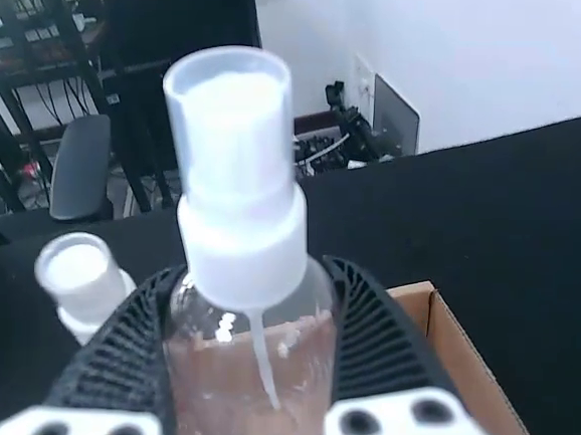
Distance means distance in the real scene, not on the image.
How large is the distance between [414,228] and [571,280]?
0.09 metres

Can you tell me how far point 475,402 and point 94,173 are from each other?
0.51 m

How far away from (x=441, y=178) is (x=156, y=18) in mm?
1312

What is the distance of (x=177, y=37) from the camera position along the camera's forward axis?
1.45 m

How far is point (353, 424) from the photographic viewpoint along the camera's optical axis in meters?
0.08

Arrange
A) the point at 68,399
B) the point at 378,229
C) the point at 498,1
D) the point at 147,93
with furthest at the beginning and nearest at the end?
1. the point at 147,93
2. the point at 498,1
3. the point at 378,229
4. the point at 68,399

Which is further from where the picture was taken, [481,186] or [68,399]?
[481,186]

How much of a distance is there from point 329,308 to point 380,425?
3.4 centimetres

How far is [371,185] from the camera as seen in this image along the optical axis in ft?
1.08

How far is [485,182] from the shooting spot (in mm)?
320

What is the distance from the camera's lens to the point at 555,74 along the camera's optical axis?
615 mm

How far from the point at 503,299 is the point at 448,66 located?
75.9 centimetres

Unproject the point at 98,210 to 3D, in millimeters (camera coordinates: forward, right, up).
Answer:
(516, -220, 8)

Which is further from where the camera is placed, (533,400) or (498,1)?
(498,1)

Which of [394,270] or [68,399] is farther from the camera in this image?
[394,270]

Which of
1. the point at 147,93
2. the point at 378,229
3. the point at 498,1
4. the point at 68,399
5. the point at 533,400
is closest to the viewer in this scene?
the point at 68,399

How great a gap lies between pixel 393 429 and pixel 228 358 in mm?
40

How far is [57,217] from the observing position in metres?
0.51

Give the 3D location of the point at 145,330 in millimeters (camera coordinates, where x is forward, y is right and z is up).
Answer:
(100, -32, -25)

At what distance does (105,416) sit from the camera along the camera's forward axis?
7.7 centimetres

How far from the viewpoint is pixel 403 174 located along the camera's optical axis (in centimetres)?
33.2

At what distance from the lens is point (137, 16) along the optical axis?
52.55 inches

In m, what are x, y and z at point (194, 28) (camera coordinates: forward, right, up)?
(1.488, -0.318, 0.626)
